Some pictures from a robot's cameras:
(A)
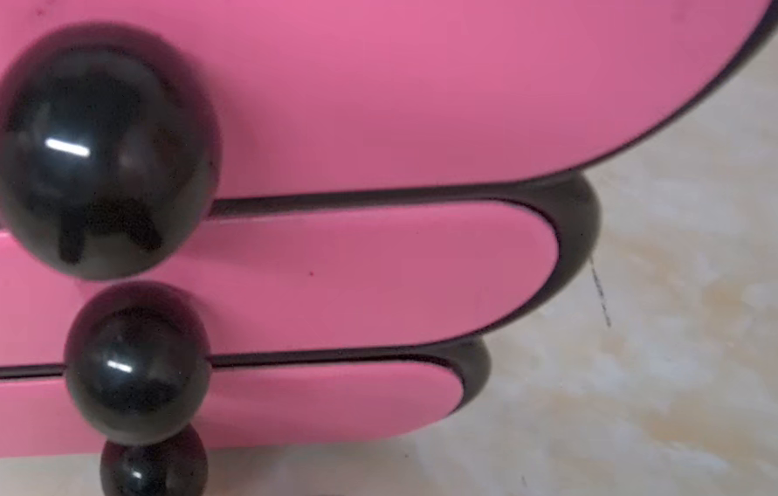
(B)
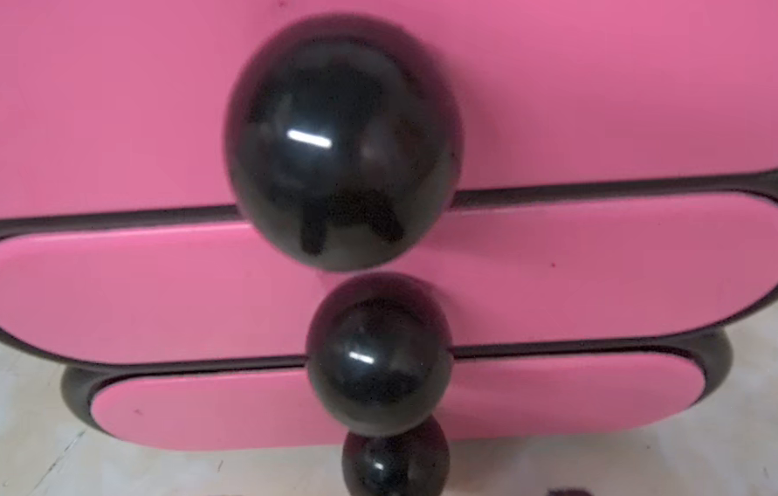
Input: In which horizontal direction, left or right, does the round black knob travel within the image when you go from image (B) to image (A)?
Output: left
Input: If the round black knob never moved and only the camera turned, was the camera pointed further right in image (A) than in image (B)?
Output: yes
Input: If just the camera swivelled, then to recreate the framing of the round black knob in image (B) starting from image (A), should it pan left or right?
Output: left
